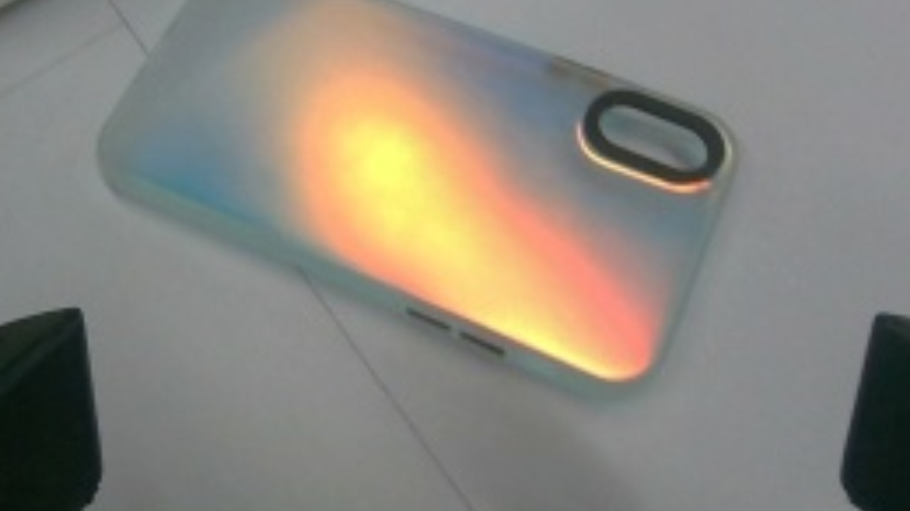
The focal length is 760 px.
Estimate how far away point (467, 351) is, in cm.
17.4
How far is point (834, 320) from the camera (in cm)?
16.9
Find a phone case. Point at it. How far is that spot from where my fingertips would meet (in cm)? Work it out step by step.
Where the fingertips would meet: at (458, 341), depth ≈ 11.2 cm
Phone case: at (474, 180), depth ≈ 18.1 cm
Forward = object depth - fingertip depth = 18.1 - 11.2 = 6.9 cm
Right of the fingertips ≈ 0.9 cm
Down from the fingertips ≈ -3.4 cm
Distance = √(forward² + right² + down²) = √(6.9² + 0.9² + (-3.4)²) = 7.7 cm
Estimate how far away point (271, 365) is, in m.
0.176
